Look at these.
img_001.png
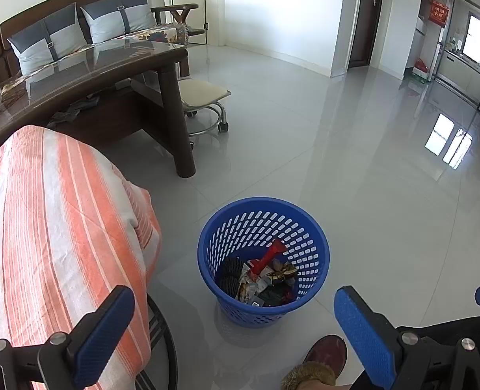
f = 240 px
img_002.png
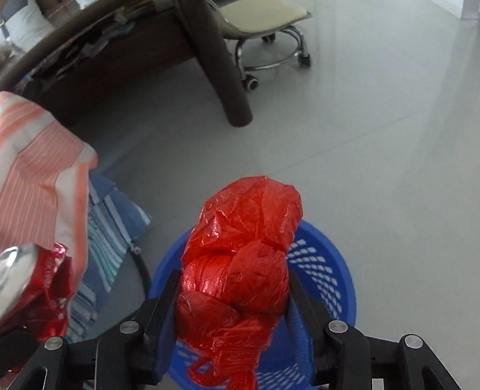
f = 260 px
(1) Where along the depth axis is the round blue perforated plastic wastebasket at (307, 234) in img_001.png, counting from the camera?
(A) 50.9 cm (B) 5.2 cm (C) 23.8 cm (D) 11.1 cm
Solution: (A)
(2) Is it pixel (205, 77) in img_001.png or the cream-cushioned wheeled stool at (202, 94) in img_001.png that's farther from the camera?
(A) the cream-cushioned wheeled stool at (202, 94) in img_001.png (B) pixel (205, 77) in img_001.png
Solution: (B)
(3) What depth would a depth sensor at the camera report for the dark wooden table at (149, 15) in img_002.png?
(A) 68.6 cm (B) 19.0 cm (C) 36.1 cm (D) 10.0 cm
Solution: (A)
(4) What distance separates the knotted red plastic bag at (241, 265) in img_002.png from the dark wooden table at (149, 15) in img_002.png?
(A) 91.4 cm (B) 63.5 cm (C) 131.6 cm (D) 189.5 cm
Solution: (A)
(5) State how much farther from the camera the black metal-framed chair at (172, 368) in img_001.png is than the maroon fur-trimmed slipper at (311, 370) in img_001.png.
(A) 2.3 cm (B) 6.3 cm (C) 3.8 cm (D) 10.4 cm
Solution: (B)
